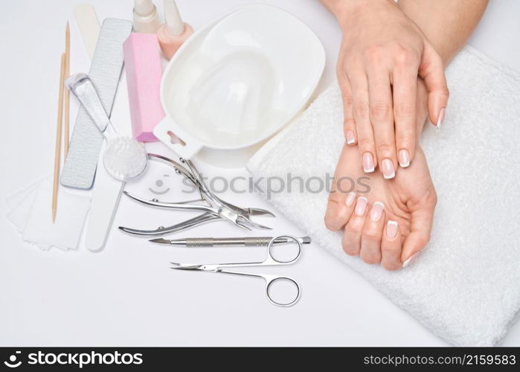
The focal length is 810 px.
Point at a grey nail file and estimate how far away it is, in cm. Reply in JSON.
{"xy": [106, 91], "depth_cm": 62.3}
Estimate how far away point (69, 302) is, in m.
0.570
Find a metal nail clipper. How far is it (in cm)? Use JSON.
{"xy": [199, 204], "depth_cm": 57.9}
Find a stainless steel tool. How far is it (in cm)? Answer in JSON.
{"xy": [230, 241], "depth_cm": 57.3}
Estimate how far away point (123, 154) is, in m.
0.591
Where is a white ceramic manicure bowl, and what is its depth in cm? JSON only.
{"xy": [238, 80], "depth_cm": 62.0}
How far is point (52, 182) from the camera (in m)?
0.599
